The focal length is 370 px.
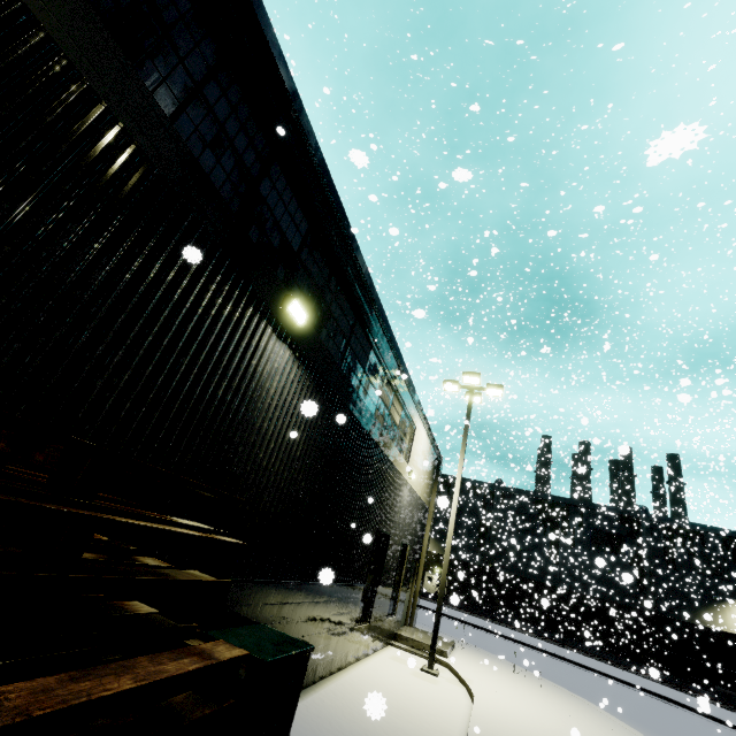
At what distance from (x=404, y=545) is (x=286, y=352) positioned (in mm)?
11911

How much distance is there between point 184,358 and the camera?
13.2 feet

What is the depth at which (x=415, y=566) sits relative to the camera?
55.7 feet

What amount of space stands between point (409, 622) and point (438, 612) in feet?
17.2

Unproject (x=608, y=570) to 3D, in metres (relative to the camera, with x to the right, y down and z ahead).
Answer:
(29.17, 24.58, 44.56)

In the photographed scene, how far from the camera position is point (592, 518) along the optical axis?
47812mm

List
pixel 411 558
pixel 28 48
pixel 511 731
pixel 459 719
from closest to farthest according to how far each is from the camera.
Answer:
pixel 28 48 → pixel 511 731 → pixel 459 719 → pixel 411 558

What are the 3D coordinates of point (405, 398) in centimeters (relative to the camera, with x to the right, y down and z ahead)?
(126, 103, 1241)

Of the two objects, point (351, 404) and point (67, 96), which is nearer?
point (67, 96)

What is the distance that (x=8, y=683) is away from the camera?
108cm

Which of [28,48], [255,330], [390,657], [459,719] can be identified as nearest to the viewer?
[28,48]

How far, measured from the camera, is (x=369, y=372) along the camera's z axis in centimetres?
956

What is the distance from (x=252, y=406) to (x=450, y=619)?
3024 centimetres

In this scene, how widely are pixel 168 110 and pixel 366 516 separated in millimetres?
9224

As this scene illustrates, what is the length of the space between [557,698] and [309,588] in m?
11.0

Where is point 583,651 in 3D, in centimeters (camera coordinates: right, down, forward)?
(1785, 2347, 3047)

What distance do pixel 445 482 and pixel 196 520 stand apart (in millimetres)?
54779

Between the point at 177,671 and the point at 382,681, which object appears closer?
the point at 177,671

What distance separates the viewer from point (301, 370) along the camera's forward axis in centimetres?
625

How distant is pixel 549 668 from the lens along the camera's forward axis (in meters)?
19.2

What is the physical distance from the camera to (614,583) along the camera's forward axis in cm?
4397

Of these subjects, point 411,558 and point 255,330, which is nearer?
point 255,330

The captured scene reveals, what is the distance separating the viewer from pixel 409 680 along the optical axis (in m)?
10.0
